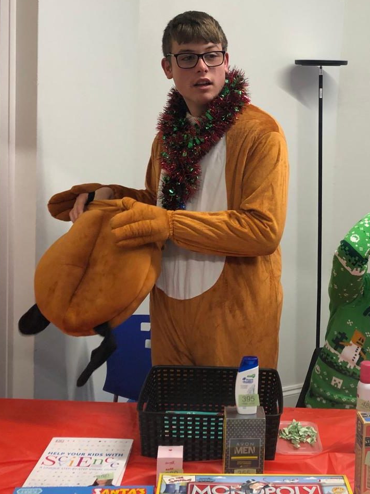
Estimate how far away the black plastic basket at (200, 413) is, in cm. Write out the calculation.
Edges: (137, 409), (283, 409)
Real span ≈ 33.6 cm
Span in the image = 283 − 137 = 146 px
Focal length ≈ 580 px
Distance = focal length × real span / span in the image = 580 × 33.6 / 146 = 133.5 cm
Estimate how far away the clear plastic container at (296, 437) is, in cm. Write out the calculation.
Edges: (276, 444), (321, 444)
Real span ≈ 9.7 cm
Span in the image = 321 − 276 = 45 px
Distance = focal length × real span / span in the image = 580 × 9.7 / 45 = 125.0 cm
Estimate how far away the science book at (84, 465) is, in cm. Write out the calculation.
Edges: (22, 486), (132, 441)
Real span ≈ 24.2 cm
Span in the image = √((132 − 22)² + (486 − 441)²) = 119 px
Distance = focal length × real span / span in the image = 580 × 24.2 / 119 = 117.9 cm
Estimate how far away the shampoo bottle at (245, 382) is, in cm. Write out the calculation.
Edges: (247, 356), (247, 415)
Real span ≈ 11.7 cm
Span in the image = 415 − 356 = 59 px
Distance = focal length × real span / span in the image = 580 × 11.7 / 59 = 115.0 cm
